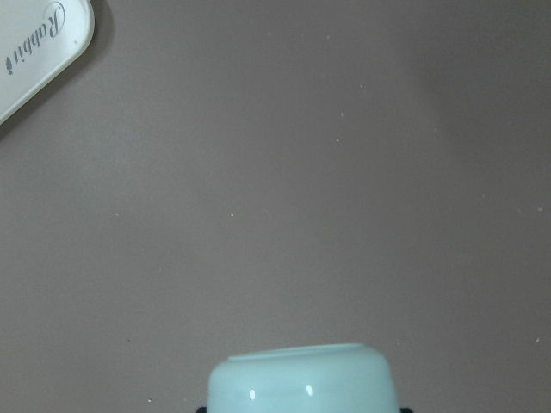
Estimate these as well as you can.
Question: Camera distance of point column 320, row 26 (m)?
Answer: Its depth is about 0.304 metres.

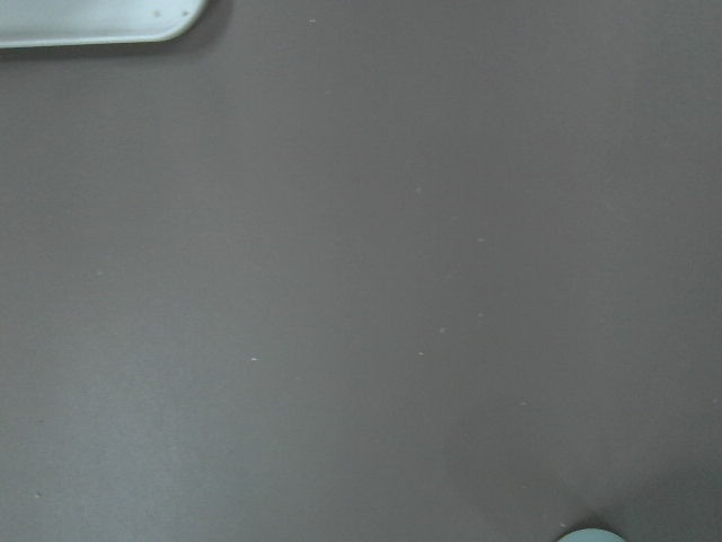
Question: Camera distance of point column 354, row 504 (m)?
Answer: Its depth is about 0.355 metres.

